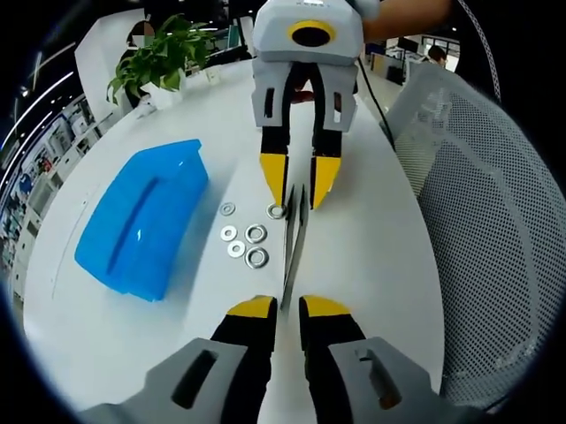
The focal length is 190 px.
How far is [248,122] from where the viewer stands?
11.80 inches

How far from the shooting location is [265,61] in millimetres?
110

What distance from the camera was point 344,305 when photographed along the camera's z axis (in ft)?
0.392

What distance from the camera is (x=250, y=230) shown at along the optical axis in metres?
0.164

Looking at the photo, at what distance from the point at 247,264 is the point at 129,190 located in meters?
0.192

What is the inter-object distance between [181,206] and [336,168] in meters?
0.144

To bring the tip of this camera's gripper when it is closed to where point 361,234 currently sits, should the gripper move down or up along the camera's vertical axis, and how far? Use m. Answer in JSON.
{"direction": "up", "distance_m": 0.040}

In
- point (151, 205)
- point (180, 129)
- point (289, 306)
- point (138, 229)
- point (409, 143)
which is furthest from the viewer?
point (180, 129)

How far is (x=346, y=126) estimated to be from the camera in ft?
0.428

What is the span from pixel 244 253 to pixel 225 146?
17.9cm

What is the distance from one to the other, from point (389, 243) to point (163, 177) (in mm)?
282

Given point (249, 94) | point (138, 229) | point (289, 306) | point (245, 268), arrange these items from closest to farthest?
1. point (289, 306)
2. point (245, 268)
3. point (138, 229)
4. point (249, 94)

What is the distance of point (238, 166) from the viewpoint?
222 mm

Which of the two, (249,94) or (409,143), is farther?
(249,94)

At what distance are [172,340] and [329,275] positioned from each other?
0.461 feet

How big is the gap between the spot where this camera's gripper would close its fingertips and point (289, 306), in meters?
0.011

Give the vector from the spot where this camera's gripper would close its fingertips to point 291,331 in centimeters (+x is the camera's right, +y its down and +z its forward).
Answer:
(0.0, 2.4, -0.5)

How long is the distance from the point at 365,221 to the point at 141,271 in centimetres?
19.2

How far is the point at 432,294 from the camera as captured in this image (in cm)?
11.1

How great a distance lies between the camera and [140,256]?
10.2cm

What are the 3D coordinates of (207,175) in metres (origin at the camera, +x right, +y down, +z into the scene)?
(-0.095, -0.045, 0.207)

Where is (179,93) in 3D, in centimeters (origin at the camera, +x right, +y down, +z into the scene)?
(-37.0, -41.7, 47.0)

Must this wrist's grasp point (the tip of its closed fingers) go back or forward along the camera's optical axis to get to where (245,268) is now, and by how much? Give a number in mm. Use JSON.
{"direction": "forward", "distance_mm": 27}

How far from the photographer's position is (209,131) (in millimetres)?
297

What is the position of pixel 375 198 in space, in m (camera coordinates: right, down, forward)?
(0.091, -0.015, 0.177)

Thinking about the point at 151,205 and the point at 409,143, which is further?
the point at 409,143
